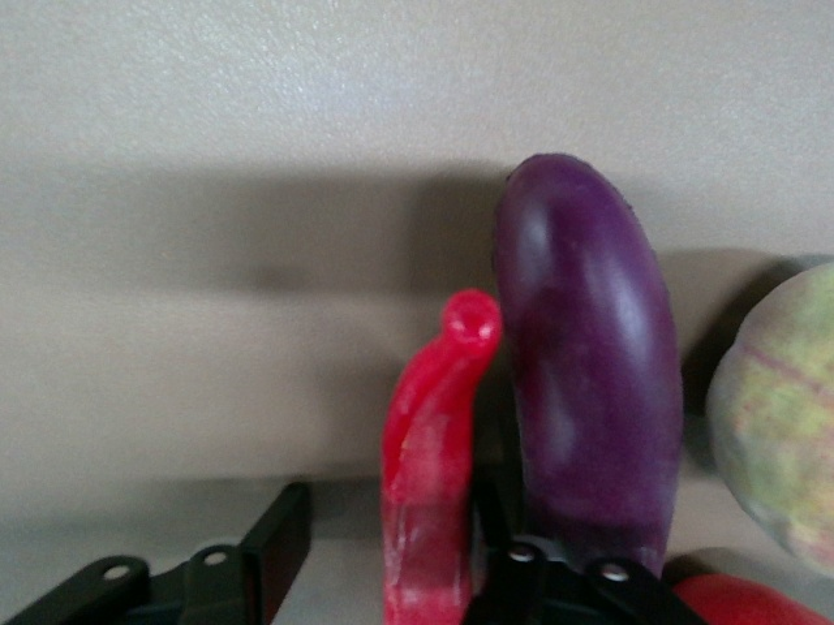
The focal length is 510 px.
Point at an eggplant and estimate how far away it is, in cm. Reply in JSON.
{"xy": [589, 326], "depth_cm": 10.9}
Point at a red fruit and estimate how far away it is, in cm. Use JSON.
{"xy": [725, 599], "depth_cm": 16.8}
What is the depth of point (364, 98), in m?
0.120
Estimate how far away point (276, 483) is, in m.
0.151
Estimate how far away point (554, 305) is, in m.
0.110
